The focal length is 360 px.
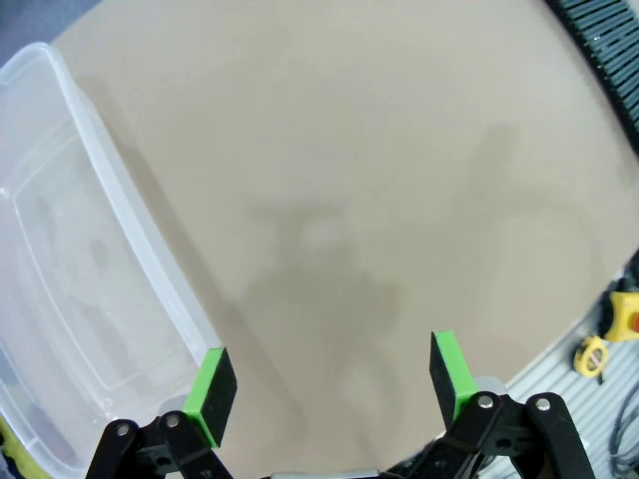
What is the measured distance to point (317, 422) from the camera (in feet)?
1.029

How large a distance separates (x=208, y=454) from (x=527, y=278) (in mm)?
338

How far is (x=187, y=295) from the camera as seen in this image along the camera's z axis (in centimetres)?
30.6

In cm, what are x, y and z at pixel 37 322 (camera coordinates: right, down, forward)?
(-30.1, 8.3, 29.7)

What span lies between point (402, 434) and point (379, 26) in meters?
0.404

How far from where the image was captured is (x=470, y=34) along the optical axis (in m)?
0.313

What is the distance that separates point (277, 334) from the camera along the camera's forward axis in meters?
0.311

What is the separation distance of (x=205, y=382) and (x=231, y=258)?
198mm

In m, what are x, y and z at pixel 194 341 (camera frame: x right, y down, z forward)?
(-0.077, 0.060, 0.209)

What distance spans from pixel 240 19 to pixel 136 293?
28.3 centimetres

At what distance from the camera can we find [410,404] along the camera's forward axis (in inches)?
12.52

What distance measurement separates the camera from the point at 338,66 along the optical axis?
0.309 meters

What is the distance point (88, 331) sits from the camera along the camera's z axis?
0.988 feet

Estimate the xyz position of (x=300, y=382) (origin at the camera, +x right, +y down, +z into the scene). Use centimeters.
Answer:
(-1.8, 12.5, 31.2)

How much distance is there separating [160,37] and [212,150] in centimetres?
14.2

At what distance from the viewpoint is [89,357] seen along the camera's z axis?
30.1 centimetres

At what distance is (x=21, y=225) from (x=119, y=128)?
15.7 cm

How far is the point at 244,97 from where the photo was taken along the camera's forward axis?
30.6cm
